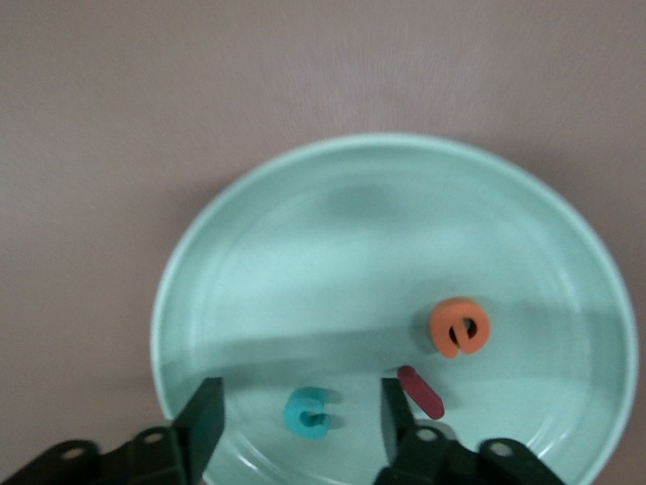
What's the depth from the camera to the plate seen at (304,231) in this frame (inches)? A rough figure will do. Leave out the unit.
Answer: 7
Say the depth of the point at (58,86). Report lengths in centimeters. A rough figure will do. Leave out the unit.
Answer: 17
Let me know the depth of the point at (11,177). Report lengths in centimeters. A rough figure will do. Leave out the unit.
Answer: 18
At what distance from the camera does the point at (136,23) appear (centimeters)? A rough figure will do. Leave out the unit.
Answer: 16
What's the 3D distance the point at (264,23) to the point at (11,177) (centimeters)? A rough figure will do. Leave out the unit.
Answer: 14
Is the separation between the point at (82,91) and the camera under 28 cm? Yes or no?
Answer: Yes.
